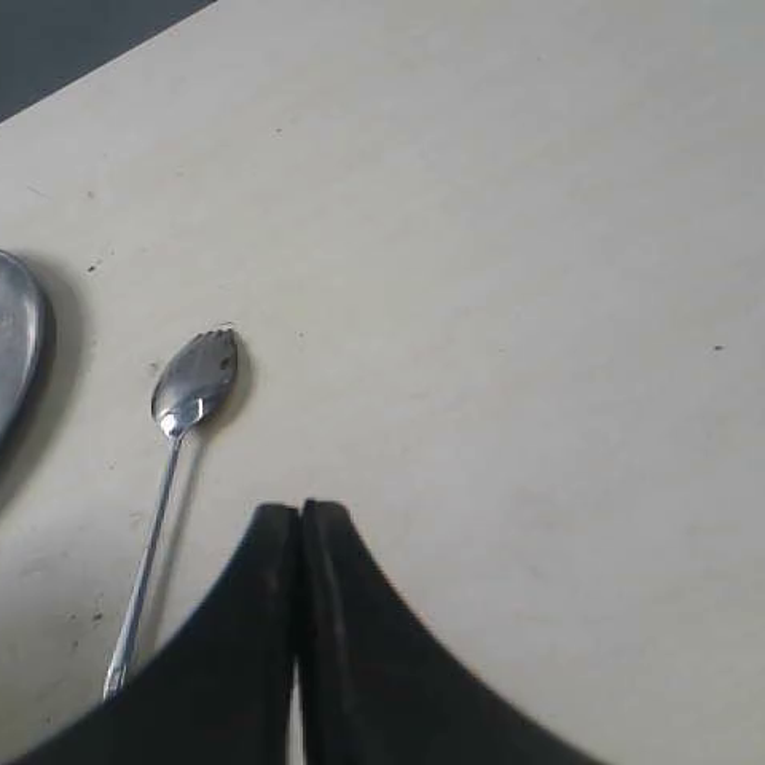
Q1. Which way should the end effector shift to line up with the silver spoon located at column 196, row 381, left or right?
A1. Left

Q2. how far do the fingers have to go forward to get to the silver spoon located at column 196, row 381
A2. About 8.5 inches

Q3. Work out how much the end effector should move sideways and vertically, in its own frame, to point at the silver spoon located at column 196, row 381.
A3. Left 1.7 inches, down 2.5 inches

